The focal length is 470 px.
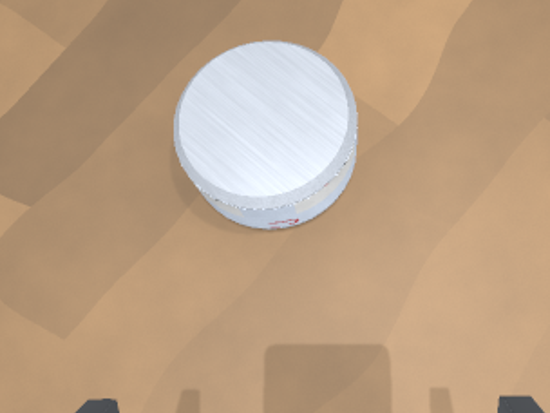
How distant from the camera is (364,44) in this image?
26.9 centimetres

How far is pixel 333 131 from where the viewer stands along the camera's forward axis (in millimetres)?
213

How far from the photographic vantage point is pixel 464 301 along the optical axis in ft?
0.686

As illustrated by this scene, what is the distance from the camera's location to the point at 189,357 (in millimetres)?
220

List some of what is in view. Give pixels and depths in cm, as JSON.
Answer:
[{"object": "can", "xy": [268, 133], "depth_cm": 21.7}]

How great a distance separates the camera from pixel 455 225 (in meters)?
0.224

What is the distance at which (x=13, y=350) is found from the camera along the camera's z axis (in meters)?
0.235

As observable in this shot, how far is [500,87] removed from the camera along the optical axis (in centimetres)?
24.7

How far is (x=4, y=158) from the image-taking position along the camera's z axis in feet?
0.908
